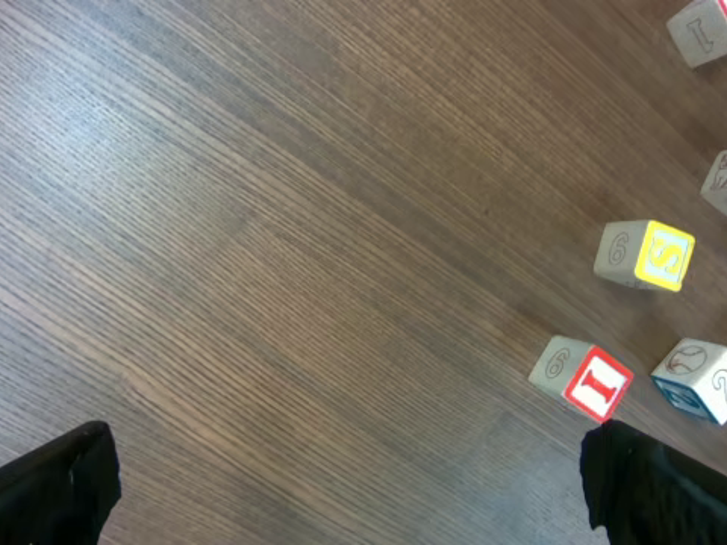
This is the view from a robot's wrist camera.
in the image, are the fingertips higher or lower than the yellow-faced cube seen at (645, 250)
In the image, the fingertips appear lower than the yellow-faced cube seen at (645, 250).

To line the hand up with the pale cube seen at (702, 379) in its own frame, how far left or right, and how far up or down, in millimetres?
Aligning the claw with the pale cube seen at (702, 379) in the tool frame takes 178 mm right and 88 mm down.

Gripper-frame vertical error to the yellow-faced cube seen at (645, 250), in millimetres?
The up/down offset of the yellow-faced cube seen at (645, 250) from the tool axis, in the gripper's own frame, is 23 mm down.

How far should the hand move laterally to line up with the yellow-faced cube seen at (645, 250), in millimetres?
Roughly 141 mm right for the yellow-faced cube seen at (645, 250).

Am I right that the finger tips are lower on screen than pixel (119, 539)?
No.

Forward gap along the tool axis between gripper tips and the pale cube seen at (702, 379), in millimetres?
The pale cube seen at (702, 379): 133 mm.

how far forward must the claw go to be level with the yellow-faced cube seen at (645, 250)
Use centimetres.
About 15.0 cm, forward only.

